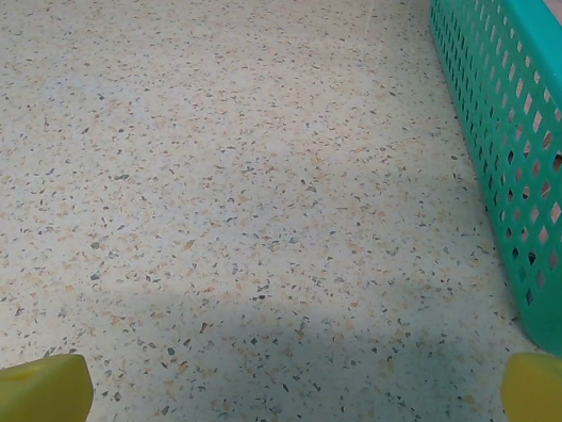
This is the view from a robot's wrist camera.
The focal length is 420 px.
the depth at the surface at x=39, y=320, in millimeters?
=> 170 millimeters
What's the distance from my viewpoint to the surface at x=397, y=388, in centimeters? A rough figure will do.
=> 16 centimeters
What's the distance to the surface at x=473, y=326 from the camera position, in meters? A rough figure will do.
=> 0.18 meters
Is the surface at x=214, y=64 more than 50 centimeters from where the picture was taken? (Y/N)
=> N
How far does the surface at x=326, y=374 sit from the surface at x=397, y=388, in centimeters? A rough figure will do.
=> 3 centimeters
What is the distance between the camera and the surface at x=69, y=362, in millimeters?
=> 87 millimeters
